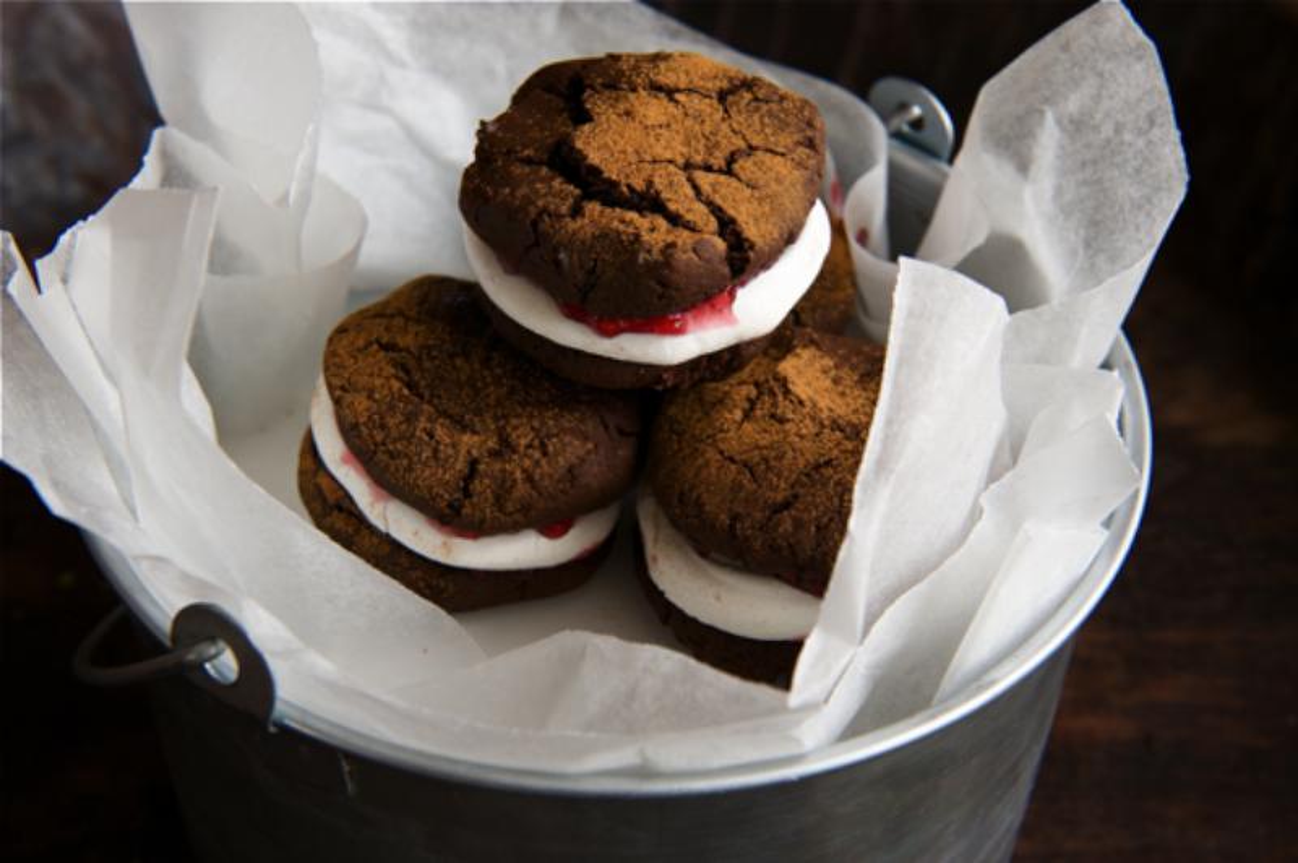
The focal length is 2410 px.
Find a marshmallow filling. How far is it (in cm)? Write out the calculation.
Position in the image: (445, 536)
Edges: (322, 461), (575, 558)
Apparent size = sqrt((575 - 322)**2 + (558 - 461)**2) = 271 px
Actual size ~ 5.3 cm
Depth = focal length * actual size / apparent size = 2410 * 5.3 / 271 = 47.1 cm
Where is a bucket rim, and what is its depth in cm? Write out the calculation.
Position in the image: (748, 771)
Edges: (278, 722), (1105, 592)
Apparent size = sqrt((1105 - 278)**2 + (722 - 592)**2) = 837 px
Actual size ~ 14.6 cm
Depth = focal length * actual size / apparent size = 2410 * 14.6 / 837 = 42.0 cm
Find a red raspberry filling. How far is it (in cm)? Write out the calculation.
Position in the image: (662, 323)
Edges: (565, 315), (734, 312)
Apparent size = sqrt((734 - 565)**2 + (315 - 312)**2) = 169 px
Actual size ~ 3.2 cm
Depth = focal length * actual size / apparent size = 2410 * 3.2 / 169 = 45.6 cm
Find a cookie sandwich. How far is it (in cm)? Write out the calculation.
Position in the image: (644, 216)
Edges: (469, 258), (823, 171)
Apparent size = sqrt((823 - 469)**2 + (258 - 171)**2) = 365 px
Actual size ~ 6.9 cm
Depth = focal length * actual size / apparent size = 2410 * 6.9 / 365 = 45.6 cm
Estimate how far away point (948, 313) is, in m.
0.42
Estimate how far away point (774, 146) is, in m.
0.47
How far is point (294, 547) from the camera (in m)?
0.44
